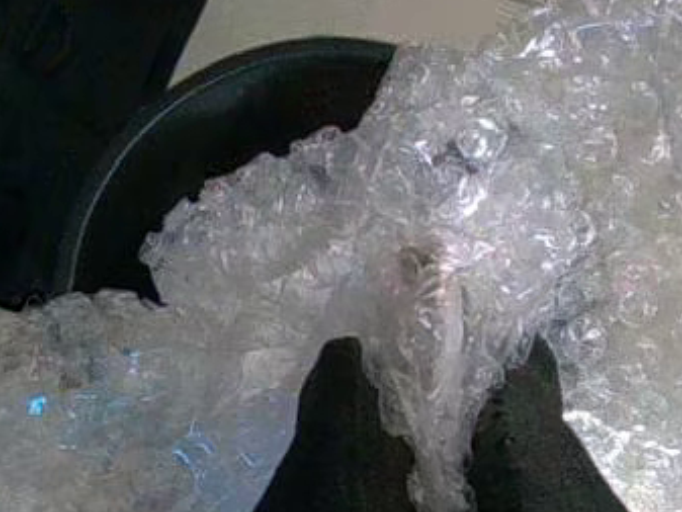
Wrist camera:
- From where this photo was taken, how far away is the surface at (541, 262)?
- Estimated at 9.8 centimeters.
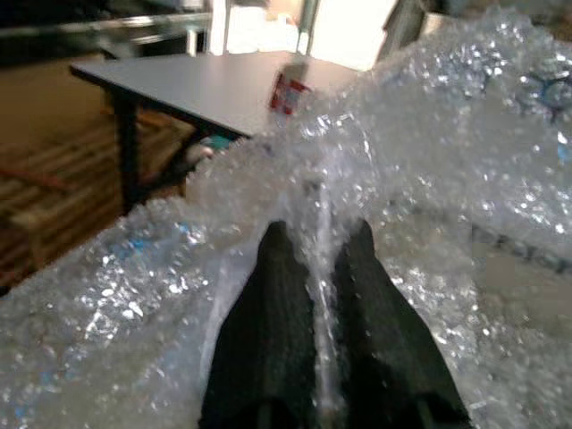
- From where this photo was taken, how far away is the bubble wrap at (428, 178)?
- Estimated at 11.6 centimeters.
